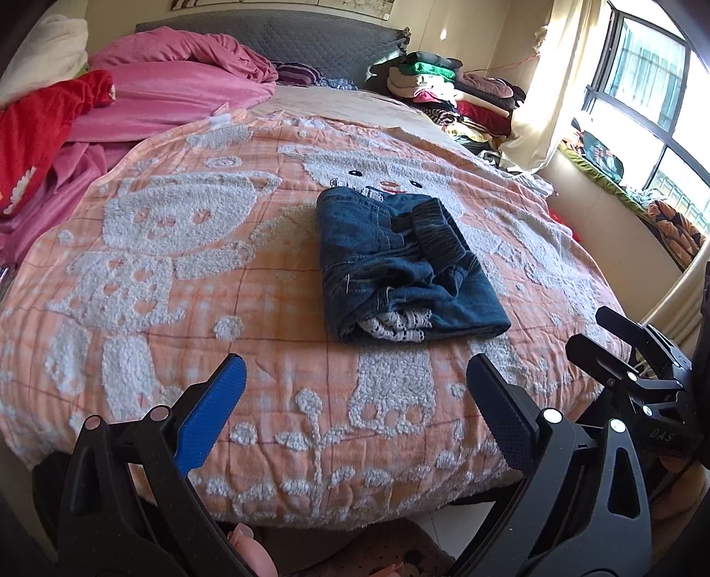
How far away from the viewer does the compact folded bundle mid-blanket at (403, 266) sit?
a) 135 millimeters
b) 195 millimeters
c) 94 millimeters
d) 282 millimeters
b) 195 millimeters

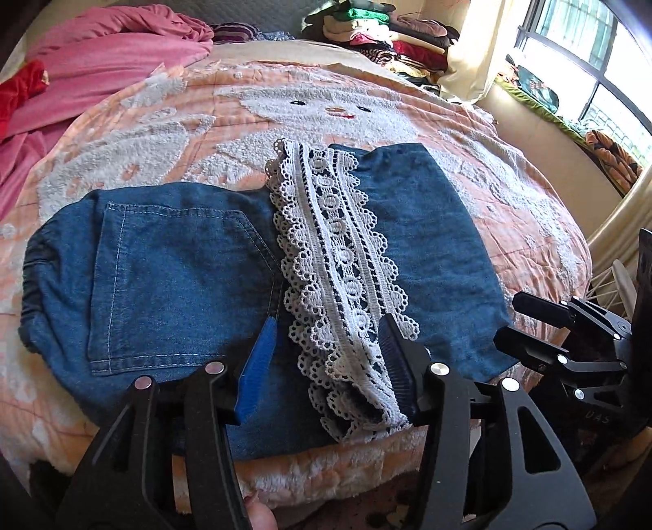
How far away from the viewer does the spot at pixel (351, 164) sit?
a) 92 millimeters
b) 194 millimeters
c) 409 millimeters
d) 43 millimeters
b) 194 millimeters

